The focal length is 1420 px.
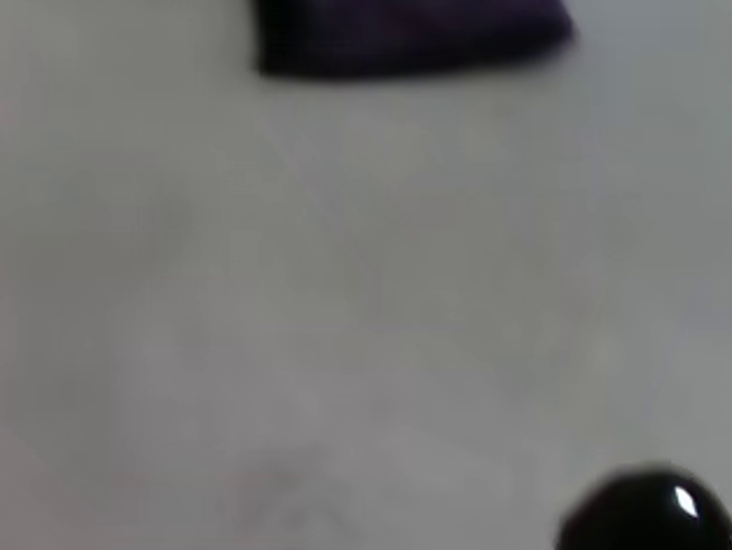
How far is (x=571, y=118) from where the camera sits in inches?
17.35

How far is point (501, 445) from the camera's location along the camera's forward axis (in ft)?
1.212

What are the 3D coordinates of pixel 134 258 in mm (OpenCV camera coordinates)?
(-67, -5, 408)

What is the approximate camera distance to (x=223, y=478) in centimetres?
36.1

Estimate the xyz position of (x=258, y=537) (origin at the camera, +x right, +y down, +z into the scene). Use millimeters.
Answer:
(-27, 65, 352)

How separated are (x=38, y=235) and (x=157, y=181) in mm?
39

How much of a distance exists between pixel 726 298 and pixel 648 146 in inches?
2.28

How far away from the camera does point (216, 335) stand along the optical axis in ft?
1.274

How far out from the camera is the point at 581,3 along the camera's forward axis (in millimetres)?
474

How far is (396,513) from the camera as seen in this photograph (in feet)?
1.172

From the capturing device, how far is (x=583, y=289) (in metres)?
0.400

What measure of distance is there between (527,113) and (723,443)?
12.2 cm

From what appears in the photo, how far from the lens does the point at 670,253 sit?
1.344ft

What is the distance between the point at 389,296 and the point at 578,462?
6.9 centimetres

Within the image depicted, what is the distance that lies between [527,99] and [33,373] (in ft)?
0.567

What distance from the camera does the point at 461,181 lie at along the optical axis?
1.386 feet

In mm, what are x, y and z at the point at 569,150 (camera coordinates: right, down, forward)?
(60, -37, 432)

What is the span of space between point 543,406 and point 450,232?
0.200 feet
